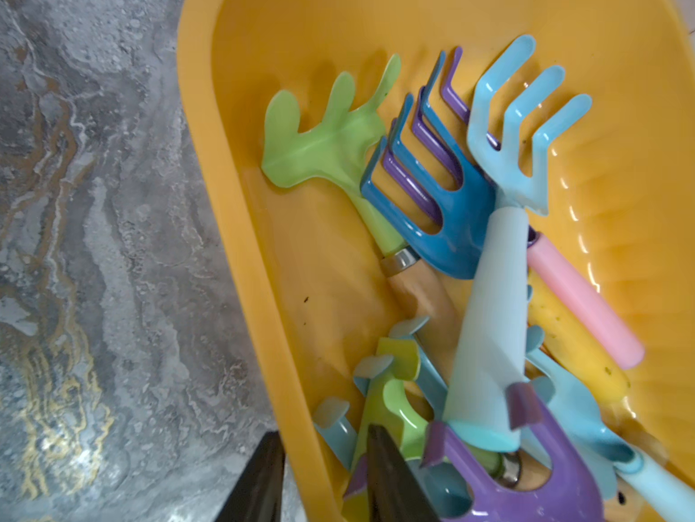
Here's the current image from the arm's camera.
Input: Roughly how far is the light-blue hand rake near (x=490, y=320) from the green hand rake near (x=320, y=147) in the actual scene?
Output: 10.1 centimetres
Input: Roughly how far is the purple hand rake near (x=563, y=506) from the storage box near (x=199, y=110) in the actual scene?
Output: 15.7 centimetres
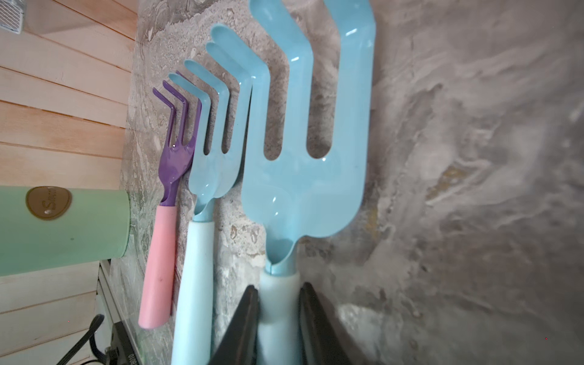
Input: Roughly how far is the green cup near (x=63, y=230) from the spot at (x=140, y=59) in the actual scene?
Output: 26.8 centimetres
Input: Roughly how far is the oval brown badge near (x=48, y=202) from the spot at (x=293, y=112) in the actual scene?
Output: 35.2 centimetres
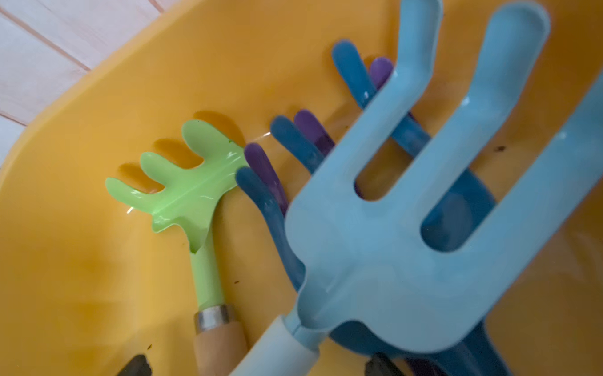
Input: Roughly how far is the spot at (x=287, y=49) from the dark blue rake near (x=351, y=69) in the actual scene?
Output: 2.6 centimetres
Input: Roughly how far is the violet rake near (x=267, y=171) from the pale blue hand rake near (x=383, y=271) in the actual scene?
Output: 6.3 centimetres
